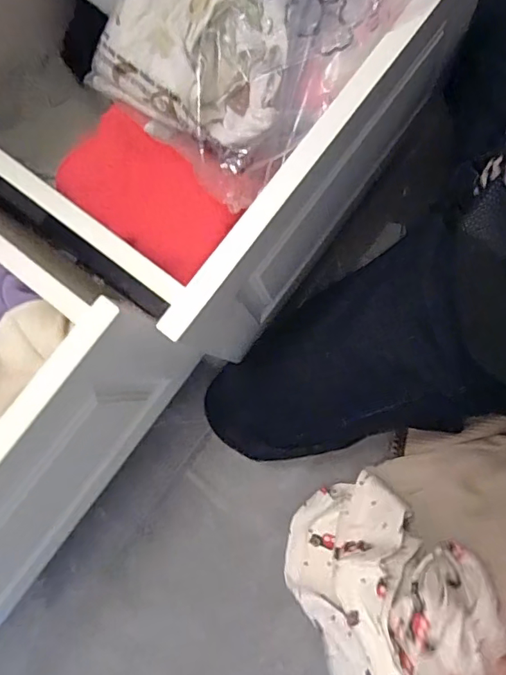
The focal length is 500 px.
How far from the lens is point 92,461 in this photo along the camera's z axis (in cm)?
55.3

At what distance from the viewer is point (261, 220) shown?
38.1 centimetres

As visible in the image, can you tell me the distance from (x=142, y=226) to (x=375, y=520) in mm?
452

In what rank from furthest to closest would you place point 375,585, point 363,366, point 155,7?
1. point 375,585
2. point 363,366
3. point 155,7

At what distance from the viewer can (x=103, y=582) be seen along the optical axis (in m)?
0.773

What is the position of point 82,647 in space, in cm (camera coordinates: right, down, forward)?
(-22.5, 41.4, 76.9)

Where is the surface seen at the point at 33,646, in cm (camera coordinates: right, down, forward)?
(-28.9, 40.9, 77.0)

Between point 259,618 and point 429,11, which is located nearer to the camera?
point 429,11

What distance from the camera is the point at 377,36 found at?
432 mm

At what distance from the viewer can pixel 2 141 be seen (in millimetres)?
653

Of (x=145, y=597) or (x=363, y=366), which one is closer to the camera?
(x=363, y=366)

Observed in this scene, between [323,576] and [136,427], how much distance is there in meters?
0.327

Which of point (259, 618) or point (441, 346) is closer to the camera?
point (441, 346)

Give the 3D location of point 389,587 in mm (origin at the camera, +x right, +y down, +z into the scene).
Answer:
(161, 282, 597)

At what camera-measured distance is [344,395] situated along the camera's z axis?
1.788 feet

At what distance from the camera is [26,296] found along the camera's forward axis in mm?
477

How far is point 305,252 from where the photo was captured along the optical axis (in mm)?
564

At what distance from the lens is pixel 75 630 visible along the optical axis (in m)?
0.772

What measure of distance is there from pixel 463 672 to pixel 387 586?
0.111 metres

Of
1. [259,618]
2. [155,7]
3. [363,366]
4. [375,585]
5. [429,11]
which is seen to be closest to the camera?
[429,11]

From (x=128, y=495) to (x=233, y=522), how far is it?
158 mm

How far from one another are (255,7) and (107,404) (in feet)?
1.281

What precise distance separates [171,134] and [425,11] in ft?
0.810
